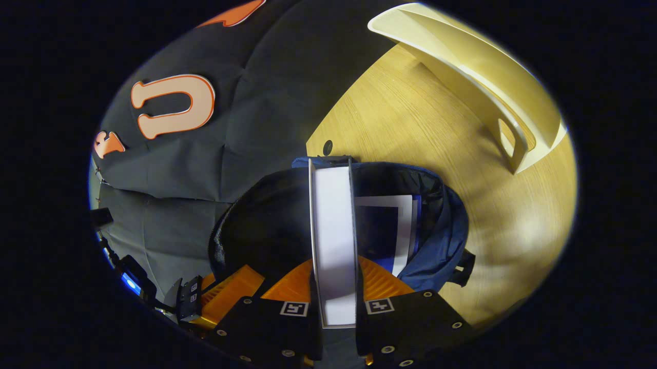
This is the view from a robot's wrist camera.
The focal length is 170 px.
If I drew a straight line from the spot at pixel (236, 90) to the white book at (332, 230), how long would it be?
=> approx 0.463m
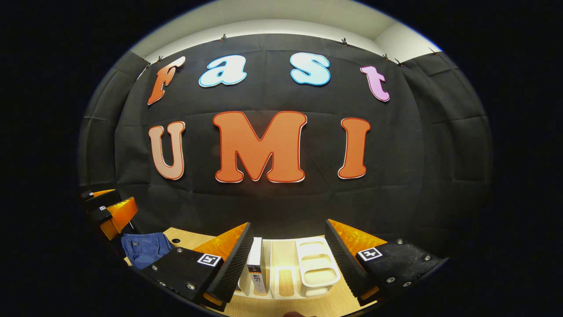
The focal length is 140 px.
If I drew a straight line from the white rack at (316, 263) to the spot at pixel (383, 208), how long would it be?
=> approx 0.605m
